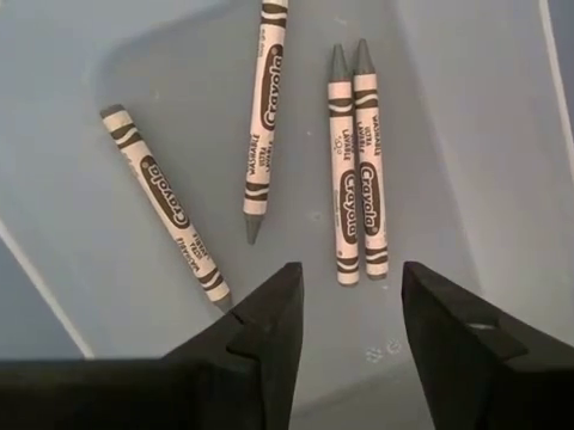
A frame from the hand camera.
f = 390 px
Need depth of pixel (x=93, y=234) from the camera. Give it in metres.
0.158 metres
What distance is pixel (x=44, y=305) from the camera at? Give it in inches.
6.5 inches
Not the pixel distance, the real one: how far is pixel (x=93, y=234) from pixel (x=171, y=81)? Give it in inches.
2.6 inches
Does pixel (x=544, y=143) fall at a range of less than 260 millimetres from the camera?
yes
